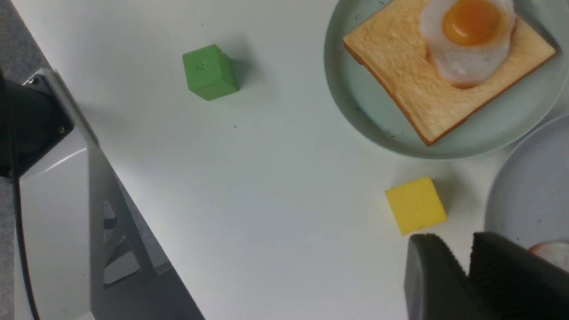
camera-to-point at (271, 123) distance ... 37cm
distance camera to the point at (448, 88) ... 31cm
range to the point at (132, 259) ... 58cm
